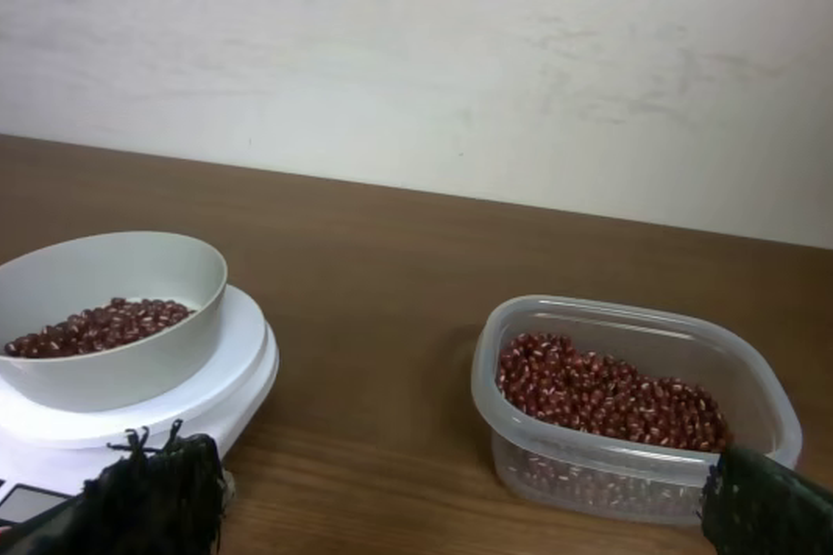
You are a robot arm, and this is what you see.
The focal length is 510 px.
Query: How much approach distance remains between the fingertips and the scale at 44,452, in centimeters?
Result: 11.7
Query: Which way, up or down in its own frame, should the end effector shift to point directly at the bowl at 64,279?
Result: down
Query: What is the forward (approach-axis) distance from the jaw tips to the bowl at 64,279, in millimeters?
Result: 196
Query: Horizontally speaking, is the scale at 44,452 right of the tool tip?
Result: No
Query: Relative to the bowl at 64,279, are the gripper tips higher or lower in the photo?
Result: Lower
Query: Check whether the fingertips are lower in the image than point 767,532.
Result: No
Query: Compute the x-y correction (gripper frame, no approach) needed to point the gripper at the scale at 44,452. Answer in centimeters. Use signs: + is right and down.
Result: (-21.2, 10.9)
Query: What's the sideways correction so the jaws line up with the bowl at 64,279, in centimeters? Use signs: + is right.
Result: -24.2
